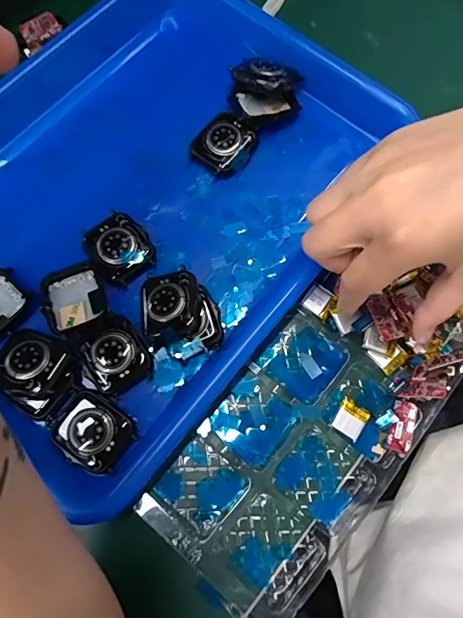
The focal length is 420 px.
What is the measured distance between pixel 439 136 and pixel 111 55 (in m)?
0.259

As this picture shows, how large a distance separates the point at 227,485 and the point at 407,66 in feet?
1.314

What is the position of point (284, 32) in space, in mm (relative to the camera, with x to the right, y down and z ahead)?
(39, -200, 307)

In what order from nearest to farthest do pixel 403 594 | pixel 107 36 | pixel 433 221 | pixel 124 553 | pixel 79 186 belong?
pixel 433 221 < pixel 403 594 < pixel 124 553 < pixel 79 186 < pixel 107 36

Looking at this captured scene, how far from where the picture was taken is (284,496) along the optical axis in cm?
25.2

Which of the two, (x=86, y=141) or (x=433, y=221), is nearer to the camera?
(x=433, y=221)

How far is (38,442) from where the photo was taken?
240 mm

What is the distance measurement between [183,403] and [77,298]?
93mm

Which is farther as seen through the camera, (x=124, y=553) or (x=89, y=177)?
(x=89, y=177)

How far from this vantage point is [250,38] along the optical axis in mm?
318

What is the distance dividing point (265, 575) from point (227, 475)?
59 millimetres

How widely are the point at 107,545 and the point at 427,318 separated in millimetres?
220

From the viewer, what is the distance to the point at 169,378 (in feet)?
0.846

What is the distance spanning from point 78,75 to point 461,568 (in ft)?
1.297

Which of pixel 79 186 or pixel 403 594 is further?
pixel 79 186

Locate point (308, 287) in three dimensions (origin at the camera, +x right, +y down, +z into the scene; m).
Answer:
(0.052, -0.014, 0.285)

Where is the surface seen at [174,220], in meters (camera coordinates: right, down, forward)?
(-0.039, -0.060, 0.288)

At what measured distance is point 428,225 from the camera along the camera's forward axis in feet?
0.585

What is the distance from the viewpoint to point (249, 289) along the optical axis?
0.903 feet

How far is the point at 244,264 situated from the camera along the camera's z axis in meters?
0.280

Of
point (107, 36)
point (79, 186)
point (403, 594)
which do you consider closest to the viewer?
point (403, 594)

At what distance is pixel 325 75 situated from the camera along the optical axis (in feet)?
0.990

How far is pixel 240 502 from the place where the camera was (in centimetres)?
25.3
